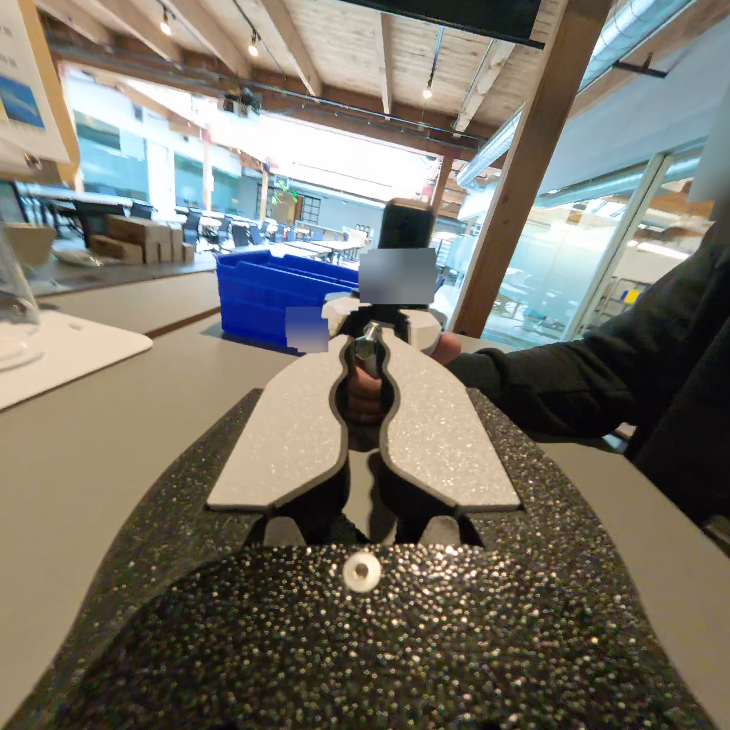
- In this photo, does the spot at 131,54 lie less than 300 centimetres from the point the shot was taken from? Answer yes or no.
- no
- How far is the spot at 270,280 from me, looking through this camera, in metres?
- 0.394 metres
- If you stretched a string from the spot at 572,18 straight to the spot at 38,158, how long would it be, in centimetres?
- 207.2 centimetres
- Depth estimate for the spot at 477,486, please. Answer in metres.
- 0.068 metres
